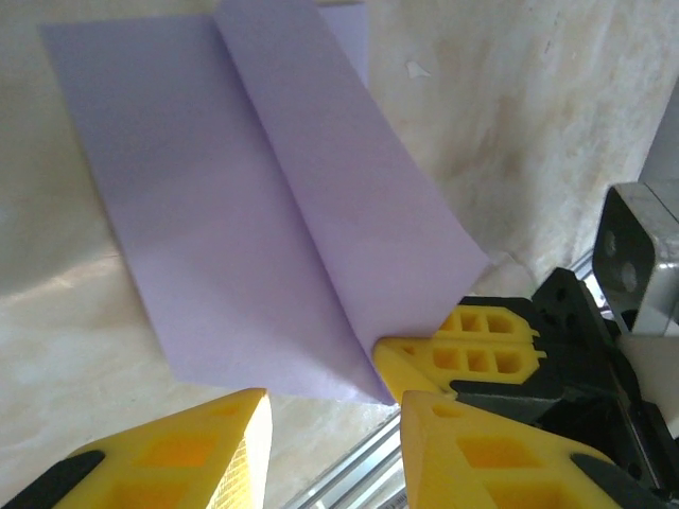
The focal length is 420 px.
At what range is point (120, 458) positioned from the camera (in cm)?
6.3

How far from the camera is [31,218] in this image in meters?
0.099

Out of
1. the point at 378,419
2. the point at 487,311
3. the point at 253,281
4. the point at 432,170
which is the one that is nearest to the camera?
the point at 253,281

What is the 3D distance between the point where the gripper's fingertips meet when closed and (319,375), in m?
0.102

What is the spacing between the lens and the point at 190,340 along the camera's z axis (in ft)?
0.473

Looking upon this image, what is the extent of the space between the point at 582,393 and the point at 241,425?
0.435ft

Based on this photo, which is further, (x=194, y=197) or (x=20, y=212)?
(x=194, y=197)

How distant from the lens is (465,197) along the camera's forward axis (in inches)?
9.17

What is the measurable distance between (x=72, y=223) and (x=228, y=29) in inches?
2.56

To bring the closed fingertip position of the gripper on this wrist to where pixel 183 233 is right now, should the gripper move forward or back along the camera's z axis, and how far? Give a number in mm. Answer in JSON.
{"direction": "forward", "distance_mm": 33}

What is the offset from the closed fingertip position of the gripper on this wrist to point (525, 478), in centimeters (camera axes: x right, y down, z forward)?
(2.7, -0.3, -3.5)

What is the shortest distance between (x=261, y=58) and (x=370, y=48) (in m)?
0.050

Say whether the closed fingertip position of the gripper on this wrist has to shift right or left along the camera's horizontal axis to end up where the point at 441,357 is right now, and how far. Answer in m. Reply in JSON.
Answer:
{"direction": "right", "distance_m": 0.044}

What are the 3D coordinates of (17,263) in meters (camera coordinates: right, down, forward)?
(-0.077, 0.001, 0.100)

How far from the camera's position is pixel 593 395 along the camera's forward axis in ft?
0.491

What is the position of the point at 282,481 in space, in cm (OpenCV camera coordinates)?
(-2.7, 11.9, 22.1)

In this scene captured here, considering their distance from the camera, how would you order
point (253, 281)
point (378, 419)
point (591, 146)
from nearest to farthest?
point (253, 281) → point (378, 419) → point (591, 146)

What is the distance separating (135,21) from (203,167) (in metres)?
0.039

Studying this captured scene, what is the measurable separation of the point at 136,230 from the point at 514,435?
10.5 centimetres

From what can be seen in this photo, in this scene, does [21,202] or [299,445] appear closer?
[21,202]

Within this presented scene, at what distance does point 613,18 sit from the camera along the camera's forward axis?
27.2cm

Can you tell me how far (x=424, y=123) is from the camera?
0.603ft

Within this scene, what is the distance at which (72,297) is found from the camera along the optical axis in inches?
4.41

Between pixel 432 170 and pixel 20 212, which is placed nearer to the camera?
pixel 20 212

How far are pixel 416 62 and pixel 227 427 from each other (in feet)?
0.494

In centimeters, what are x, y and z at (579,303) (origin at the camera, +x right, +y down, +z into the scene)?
(10.8, 2.0, 18.1)

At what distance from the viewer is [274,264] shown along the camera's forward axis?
156mm
